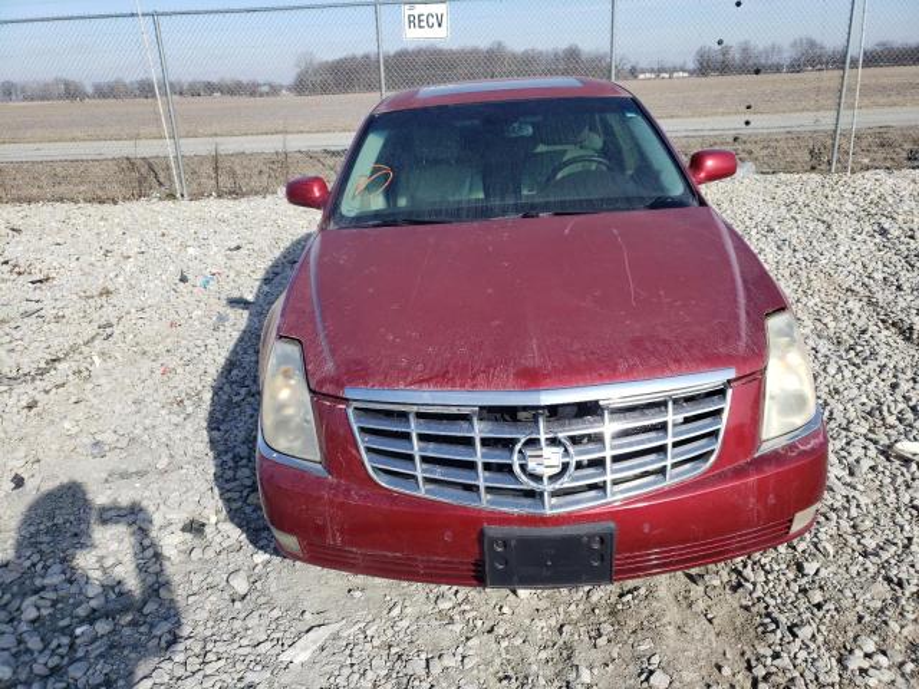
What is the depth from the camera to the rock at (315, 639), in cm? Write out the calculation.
Edge pixels: (289, 663), (338, 621)
Physical size across the view ≈ 21.5 cm
Size in pixels = √((338 - 289)² + (663 - 621)²) = 65 px
Focal length ≈ 740 px
Distance from the camera = focal length × physical size / size in pixels = 740 × 21.5 / 65 = 244.8 cm
